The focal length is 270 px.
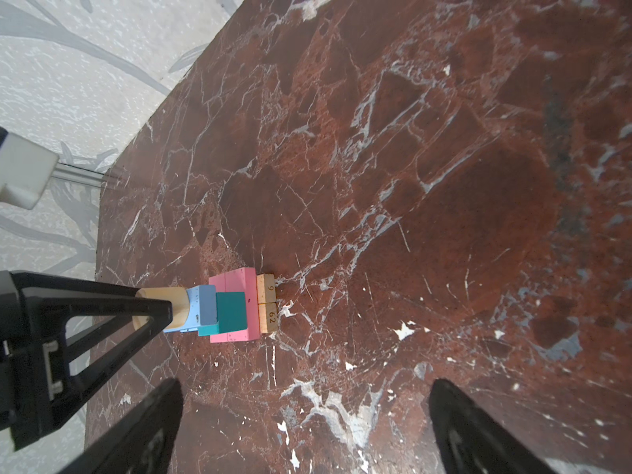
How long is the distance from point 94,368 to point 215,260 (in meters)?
0.17

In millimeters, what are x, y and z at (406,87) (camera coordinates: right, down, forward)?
(65, -103, 200)

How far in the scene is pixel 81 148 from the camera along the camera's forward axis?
0.60 m

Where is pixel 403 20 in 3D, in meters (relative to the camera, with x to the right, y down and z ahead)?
(0.066, -0.154, 0.208)

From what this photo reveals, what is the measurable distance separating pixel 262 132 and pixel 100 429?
59.6 cm

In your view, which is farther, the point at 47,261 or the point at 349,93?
the point at 47,261

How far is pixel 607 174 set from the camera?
13.5cm

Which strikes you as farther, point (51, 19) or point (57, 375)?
point (51, 19)

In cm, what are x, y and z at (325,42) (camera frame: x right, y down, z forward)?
(0.8, -17.1, 25.2)

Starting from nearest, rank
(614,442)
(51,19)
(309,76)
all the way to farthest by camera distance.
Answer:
(614,442) < (309,76) < (51,19)

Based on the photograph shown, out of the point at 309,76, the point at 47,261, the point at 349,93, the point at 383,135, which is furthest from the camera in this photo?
the point at 47,261

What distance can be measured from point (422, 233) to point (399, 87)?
10.5 centimetres

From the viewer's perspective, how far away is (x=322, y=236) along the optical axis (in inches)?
9.00

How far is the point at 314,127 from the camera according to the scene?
0.25 metres

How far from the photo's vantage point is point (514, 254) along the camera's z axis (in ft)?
0.50

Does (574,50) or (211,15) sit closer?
(574,50)

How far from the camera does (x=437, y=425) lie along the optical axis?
9.1cm

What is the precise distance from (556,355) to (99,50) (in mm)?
633

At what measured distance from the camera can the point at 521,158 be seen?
15.5 cm

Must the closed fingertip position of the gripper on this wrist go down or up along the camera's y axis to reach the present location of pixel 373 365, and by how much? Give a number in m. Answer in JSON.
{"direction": "down", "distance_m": 0.034}

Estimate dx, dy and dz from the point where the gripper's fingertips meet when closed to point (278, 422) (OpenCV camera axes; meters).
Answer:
(-0.028, 0.102, 0.140)

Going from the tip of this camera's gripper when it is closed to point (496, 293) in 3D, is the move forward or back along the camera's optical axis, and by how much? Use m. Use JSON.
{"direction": "forward", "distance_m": 0.061}

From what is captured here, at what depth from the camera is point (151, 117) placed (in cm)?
49.3

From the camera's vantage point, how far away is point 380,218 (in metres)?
0.20

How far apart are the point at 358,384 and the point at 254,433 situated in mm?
127

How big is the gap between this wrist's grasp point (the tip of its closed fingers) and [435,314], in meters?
0.11

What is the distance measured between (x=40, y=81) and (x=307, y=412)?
650 mm
